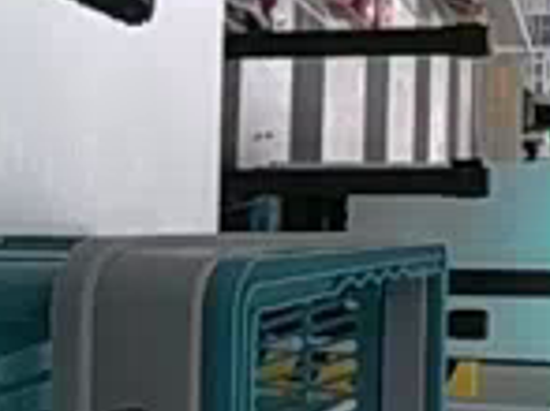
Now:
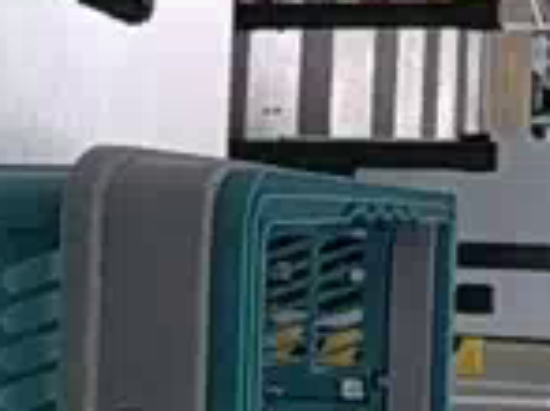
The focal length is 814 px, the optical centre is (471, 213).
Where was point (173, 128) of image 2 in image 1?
[165, 177]
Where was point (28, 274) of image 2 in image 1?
[18, 364]
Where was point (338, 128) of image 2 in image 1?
[330, 153]
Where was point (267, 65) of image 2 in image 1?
[258, 92]
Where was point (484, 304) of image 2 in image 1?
[477, 329]
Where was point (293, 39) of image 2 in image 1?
[284, 66]
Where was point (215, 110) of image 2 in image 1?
[206, 155]
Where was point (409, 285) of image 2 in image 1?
[401, 335]
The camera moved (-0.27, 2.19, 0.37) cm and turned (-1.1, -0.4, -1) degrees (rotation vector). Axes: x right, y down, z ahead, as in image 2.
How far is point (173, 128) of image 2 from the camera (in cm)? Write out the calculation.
Same point in image 1: (165, 177)
Lens distortion: small
Corrected for the turn = (165, 177) rotated by (1.1, 0.4, 1) degrees = (172, 156)
Shift in y = 156 - 128 = 28 px
Pixels from centre = 156 - 213 = -57 px
Depth = (focal length * move down - pixels from centre * move ahead) / shift = (814 * 2.19 - (-57) * 0.37) / 28 = (1782.66 - (-21.09)) / 28 = 1803.75 / 28 = 64.4 cm
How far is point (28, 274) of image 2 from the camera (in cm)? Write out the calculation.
Same point in image 1: (18, 364)
Lens distortion: small
Corrected for the turn = (18, 364) rotated by (1.1, 0.4, 1) degrees = (24, 340)
Shift in y = 340 - 274 = 66 px
Pixels from centre = 340 - 213 = 127 px
Depth = (focal length * move down - pixels from centre * move ahead) / shift = (814 * 2.19 - 127 * 0.37) / 66 = (1782.66 - 46.99) / 66 = 1735.67 / 66 = 26.3 cm
